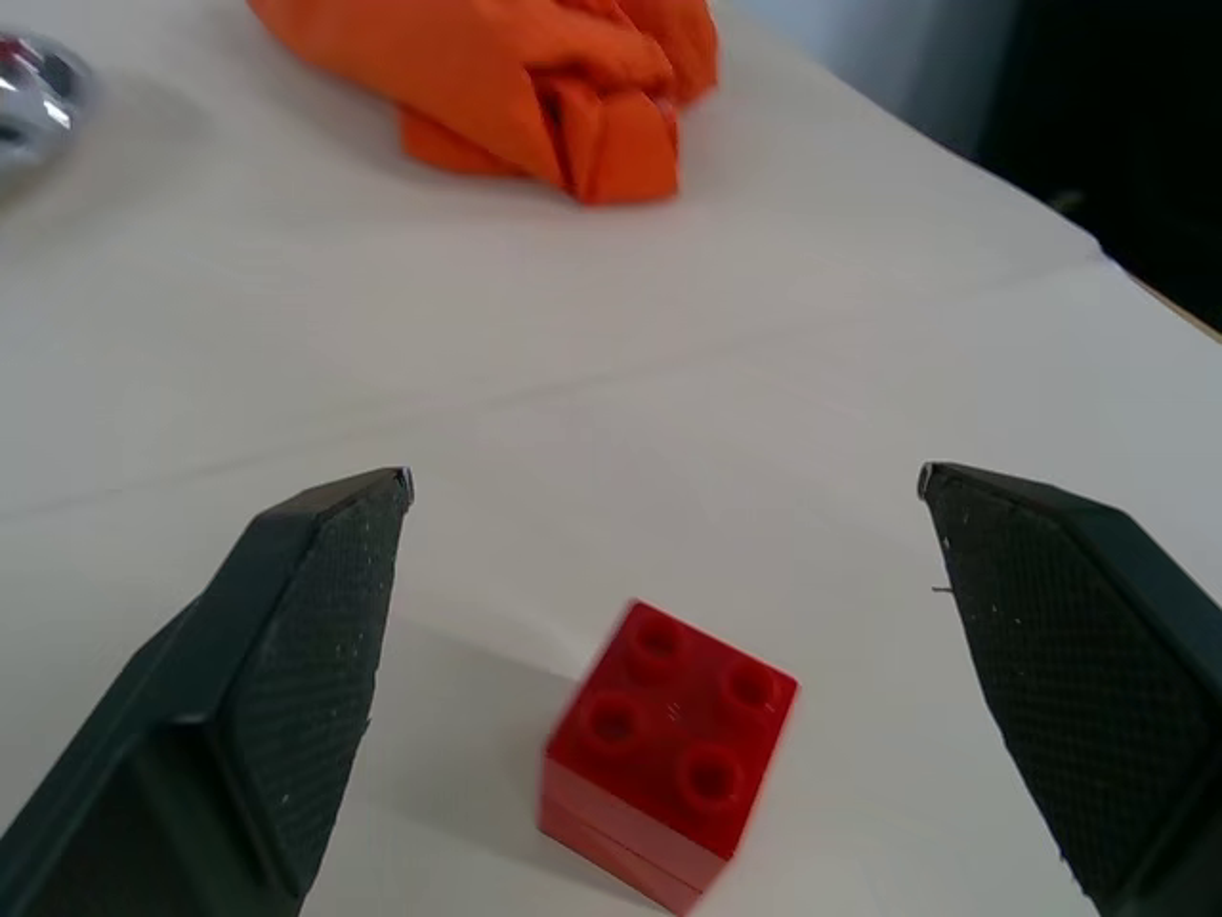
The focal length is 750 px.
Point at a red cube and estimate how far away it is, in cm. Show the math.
Pixel: (659, 749)
Edge pixels: (568, 710), (753, 805)
Apparent size = √((753 - 568)² + (805 - 710)²) = 208 px
Actual size ≈ 3.0 cm
Distance = focal length × actual size / apparent size = 750 × 3.0 / 208 = 10.8 cm
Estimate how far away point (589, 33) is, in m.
0.29
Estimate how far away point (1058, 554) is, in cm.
7.4
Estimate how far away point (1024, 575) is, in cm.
7.9
